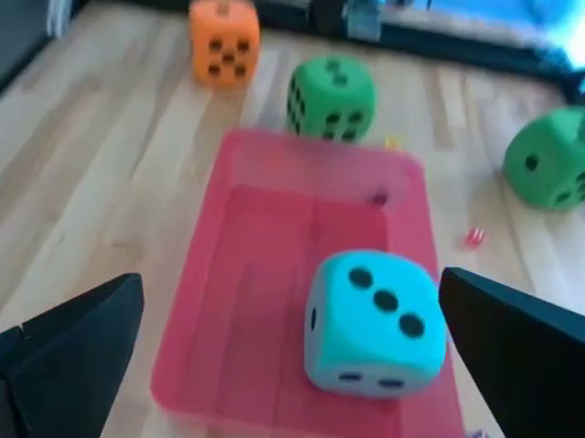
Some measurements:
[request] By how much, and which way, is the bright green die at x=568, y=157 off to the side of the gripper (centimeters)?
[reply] right: 29.0
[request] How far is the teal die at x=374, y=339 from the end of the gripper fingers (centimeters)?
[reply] 15.9
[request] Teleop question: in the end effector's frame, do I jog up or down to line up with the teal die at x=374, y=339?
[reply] down
